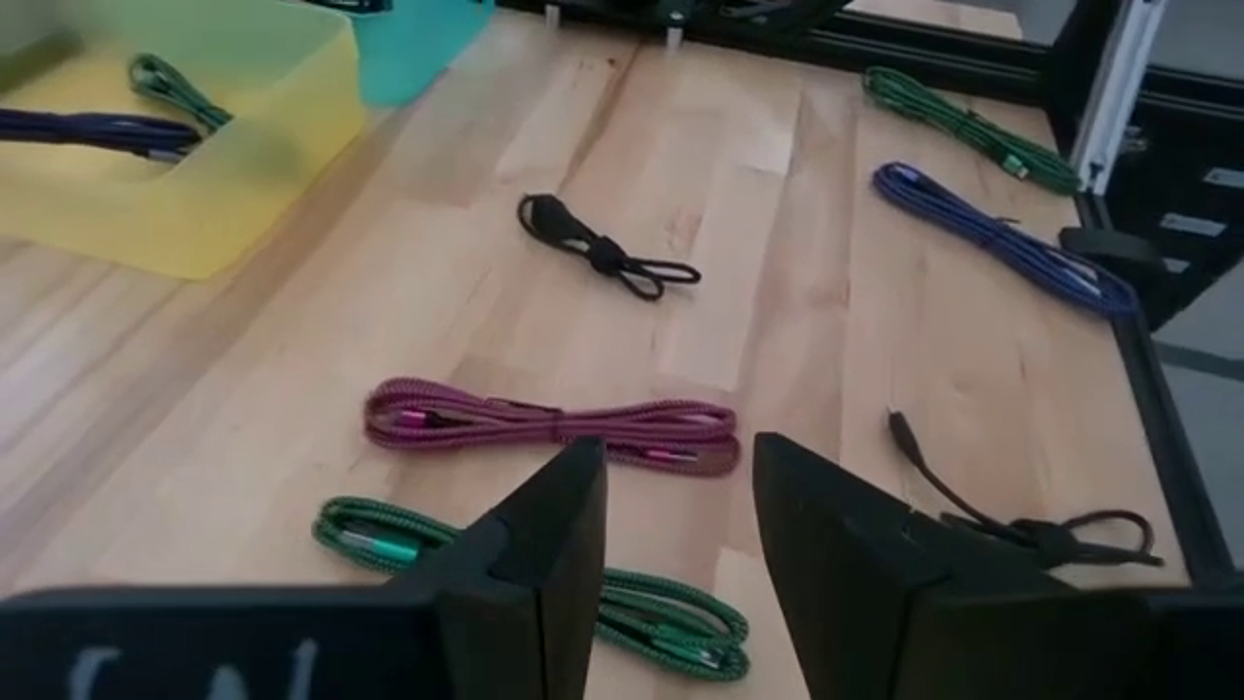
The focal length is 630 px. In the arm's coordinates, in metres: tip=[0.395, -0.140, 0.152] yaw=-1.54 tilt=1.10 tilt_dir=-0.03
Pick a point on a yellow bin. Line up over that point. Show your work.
Yellow bin: at (170, 220)
Going straight down, the gripper lands: below the image
Offset right in the image ≈ -0.216 m
Offset up in the image ≈ 0.189 m
Image right, in the arm's axes = (cos(yaw), sin(yaw)) = (cos(-1.54), sin(-1.54)) = (0.031, -1.000)
Image up, in the arm's axes = (-sin(yaw), cos(yaw)) = (1.000, 0.031)
Move = offset right · image right + offset up · image up = -0.216 · (0.031, -1.000) + 0.189 · (1.000, 0.031) = (0.182, 0.222) m
Goal = tip + move = (0.395, -0.140) + (0.182, 0.222) = (0.577, 0.082) m
Distance to move = √(0.182² + 0.222²) = 0.287 m
Lined up to begin with (within 0.02 m)? 0.287 ≥ 0.02, so no
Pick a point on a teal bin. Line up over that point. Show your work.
Teal bin: at (413, 37)
Going straight down, the gripper lands: below the image
Offset right in the image ≈ -0.147 m
Offset up in the image ≈ 0.393 m
Image right, in the arm's axes = (cos(yaw), sin(yaw)) = (cos(-1.54), sin(-1.54)) = (0.031, -1.000)
Image up, in the arm's axes = (-sin(yaw), cos(yaw)) = (1.000, 0.031)
Move = offset right · image right + offset up · image up = -0.147 · (0.031, -1.000) + 0.393 · (1.000, 0.031) = (0.388, 0.159) m
Goal = tip + move = (0.395, -0.140) + (0.388, 0.159) = (0.783, 0.019) m
Distance to move = √(0.388² + 0.159²) = 0.419 m
Lined up to begin with (within 0.02 m)? 0.419 ≥ 0.02, so no
